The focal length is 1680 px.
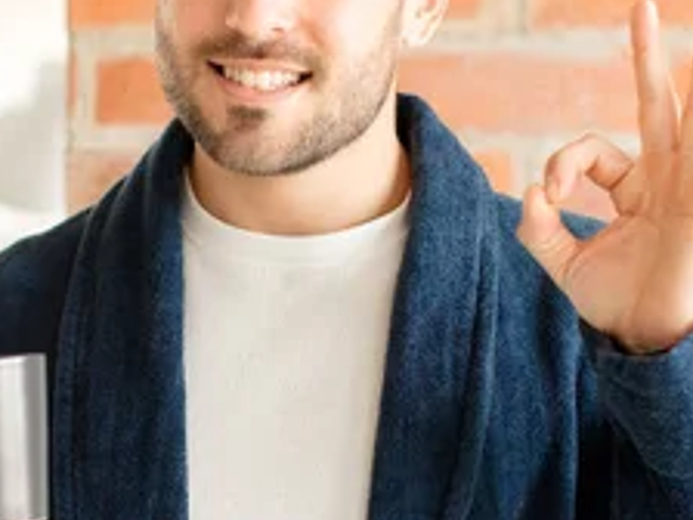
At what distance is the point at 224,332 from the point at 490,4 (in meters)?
0.41

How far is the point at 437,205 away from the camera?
4.05ft

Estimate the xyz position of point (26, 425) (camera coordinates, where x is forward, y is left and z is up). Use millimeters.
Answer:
(988, 189, -98)

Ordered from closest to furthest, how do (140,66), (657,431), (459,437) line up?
(657,431)
(459,437)
(140,66)

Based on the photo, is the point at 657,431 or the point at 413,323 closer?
the point at 657,431

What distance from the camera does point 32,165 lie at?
15.4ft

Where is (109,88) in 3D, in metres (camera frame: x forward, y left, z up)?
(1.46, 0.21, 0.15)

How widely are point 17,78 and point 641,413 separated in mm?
4831

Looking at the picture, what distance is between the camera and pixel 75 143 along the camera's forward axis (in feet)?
4.78

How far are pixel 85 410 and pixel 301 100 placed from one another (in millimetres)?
281

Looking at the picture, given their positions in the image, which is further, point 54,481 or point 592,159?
point 54,481

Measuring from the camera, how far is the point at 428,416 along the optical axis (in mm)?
1187

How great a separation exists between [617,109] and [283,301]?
392 mm

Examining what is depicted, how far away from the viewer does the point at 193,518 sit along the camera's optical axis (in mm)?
1205

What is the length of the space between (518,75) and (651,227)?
47cm

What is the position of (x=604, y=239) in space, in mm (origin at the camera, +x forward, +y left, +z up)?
(1027, -158, 12)

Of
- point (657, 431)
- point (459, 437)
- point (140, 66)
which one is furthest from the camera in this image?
point (140, 66)

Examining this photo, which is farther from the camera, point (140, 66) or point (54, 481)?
point (140, 66)

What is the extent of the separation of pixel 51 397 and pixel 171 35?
285 millimetres

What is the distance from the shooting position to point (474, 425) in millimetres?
1176

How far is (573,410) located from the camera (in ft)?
3.97

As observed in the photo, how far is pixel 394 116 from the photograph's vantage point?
4.29 feet

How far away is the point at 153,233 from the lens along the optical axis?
125cm
